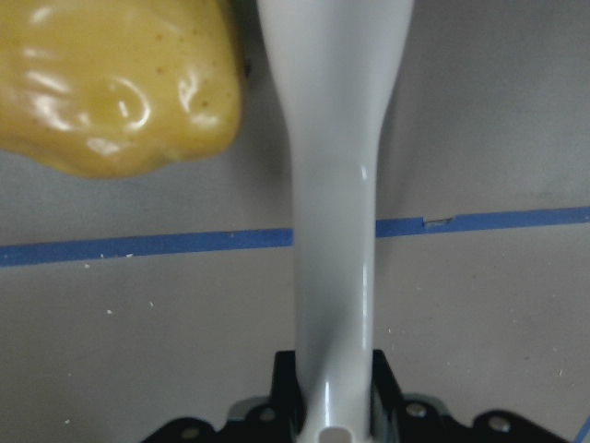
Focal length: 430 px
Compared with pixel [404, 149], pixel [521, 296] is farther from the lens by 63 mm.
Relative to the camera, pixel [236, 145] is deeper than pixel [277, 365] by 23 mm.
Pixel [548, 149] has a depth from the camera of 196 mm.
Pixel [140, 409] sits 233 mm from the camera.
